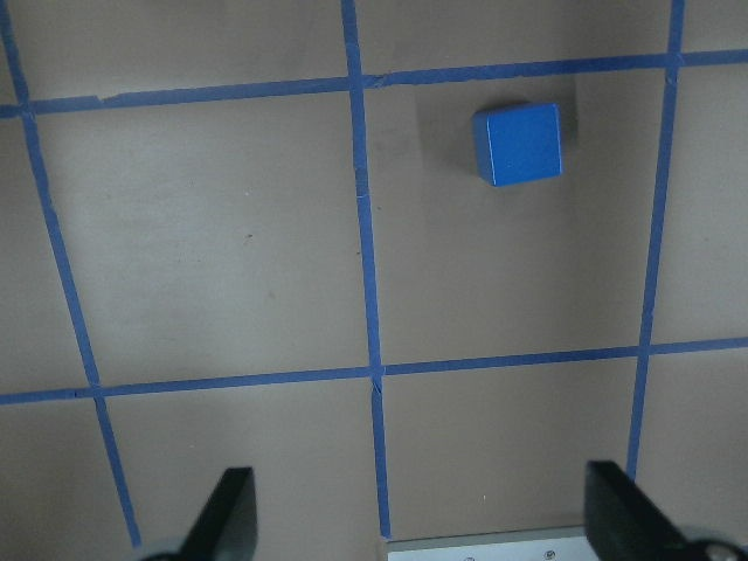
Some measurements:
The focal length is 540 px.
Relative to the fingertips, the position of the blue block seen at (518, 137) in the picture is higher.
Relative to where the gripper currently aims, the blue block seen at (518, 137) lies 3.2 inches right and 5.3 inches up.
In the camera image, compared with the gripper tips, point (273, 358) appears higher.
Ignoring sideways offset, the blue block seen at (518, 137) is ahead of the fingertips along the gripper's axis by 8.8 inches.
